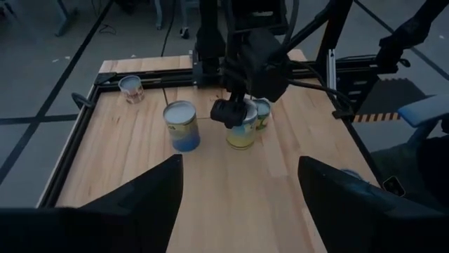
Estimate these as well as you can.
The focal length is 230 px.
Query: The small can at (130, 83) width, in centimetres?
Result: 5.7 centimetres.
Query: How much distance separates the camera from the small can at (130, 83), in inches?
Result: 27.0 inches.
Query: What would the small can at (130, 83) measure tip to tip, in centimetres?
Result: 8.4 centimetres.
